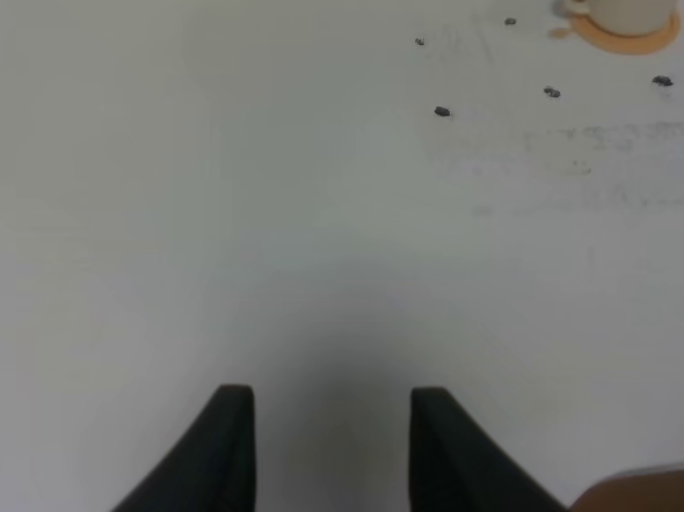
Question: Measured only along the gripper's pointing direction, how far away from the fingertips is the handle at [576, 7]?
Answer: about 0.375 m

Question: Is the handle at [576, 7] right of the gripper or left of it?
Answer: right

